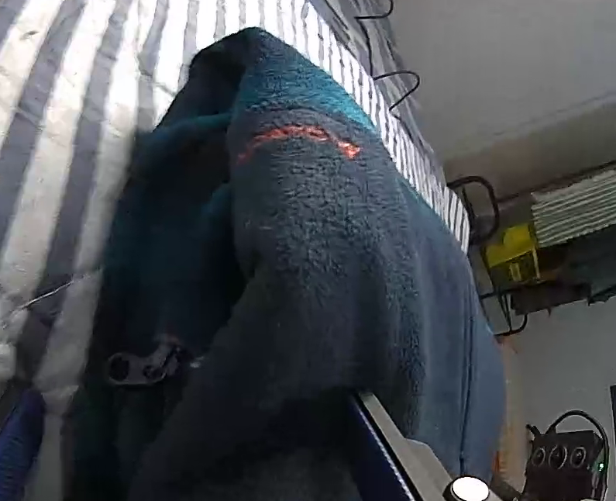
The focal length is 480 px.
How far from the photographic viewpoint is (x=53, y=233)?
114mm

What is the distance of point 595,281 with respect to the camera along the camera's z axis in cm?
230.1

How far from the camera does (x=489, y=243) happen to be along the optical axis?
2414mm

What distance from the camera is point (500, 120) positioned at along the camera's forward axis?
212.1 cm

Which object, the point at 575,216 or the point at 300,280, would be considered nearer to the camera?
the point at 300,280

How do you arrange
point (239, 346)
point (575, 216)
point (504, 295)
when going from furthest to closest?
point (504, 295)
point (575, 216)
point (239, 346)

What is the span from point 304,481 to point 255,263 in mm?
51

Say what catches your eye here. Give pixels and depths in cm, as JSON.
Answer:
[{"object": "dark teal fleece garment", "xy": [285, 367], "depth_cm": 9.7}, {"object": "wall shelf", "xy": [595, 236], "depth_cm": 231.6}]

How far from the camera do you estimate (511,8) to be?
157.2cm

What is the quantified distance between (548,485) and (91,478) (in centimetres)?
38.3

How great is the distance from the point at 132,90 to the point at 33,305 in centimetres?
9.4

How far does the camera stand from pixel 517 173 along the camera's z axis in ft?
7.841

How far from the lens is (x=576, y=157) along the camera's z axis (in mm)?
2318

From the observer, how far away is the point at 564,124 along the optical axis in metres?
2.122

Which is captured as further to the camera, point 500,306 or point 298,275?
point 500,306

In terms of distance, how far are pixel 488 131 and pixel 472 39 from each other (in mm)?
569

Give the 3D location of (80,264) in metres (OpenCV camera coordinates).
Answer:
(-0.061, 0.004, 0.120)

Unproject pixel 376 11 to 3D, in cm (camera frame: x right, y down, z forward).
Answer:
(20.9, -61.4, 113.5)
